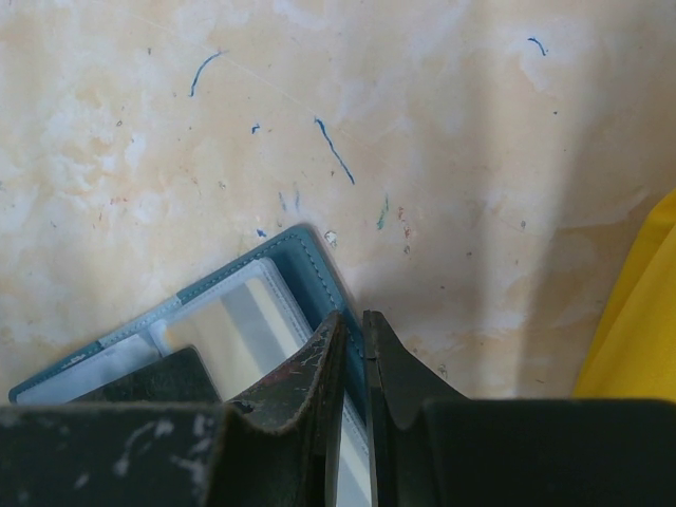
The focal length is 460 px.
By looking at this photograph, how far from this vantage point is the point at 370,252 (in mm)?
149

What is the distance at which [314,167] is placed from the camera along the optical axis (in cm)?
15.1

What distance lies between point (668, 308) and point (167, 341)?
0.530 ft

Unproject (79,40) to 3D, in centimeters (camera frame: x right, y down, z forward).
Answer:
(-9.5, -7.9, 17.5)

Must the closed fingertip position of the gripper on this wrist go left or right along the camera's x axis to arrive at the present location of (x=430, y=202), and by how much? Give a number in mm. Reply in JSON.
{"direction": "right", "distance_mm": 23}

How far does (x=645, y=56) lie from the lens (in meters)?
0.11

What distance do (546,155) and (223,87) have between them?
107 millimetres

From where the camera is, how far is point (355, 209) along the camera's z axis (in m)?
0.15

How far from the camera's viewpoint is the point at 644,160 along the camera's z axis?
118 millimetres

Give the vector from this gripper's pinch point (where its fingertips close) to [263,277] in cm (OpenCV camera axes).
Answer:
(-3.1, -1.3, 1.2)

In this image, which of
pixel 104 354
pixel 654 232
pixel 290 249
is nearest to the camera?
pixel 654 232

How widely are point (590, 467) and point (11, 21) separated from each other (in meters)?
0.23

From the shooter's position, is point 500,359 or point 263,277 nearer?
point 500,359

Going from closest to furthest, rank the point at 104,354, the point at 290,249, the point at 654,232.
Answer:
the point at 654,232, the point at 290,249, the point at 104,354

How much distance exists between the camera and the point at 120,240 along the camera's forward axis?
0.598ft

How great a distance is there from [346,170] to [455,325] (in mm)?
60

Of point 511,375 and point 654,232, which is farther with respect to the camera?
point 511,375

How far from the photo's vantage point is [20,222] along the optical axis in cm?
19.9

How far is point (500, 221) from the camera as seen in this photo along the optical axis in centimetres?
13.3

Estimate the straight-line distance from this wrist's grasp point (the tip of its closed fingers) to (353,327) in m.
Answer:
0.006

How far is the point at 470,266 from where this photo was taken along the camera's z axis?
0.453 feet

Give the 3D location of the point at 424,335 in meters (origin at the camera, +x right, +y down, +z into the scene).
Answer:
(0.028, 0.027, 0.146)

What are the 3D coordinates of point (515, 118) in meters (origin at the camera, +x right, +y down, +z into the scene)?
(0.051, -0.039, 0.128)

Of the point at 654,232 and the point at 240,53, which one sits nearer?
the point at 654,232

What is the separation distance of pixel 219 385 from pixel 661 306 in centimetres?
14.5

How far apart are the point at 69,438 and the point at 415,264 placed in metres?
0.12

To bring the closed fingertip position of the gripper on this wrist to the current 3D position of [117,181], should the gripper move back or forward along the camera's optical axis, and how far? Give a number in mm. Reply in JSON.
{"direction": "forward", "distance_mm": 30}
